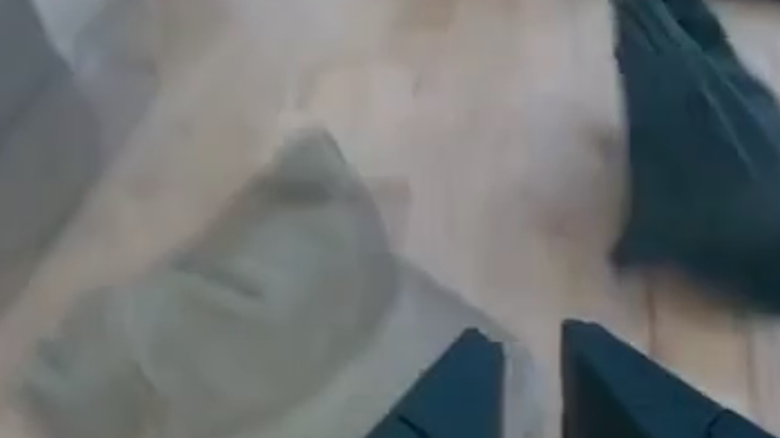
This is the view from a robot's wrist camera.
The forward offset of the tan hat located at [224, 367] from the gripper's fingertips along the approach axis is 15.4 centimeters.
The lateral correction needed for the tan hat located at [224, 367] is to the left.
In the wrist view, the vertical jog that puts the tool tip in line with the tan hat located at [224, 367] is 10.0 centimeters down.
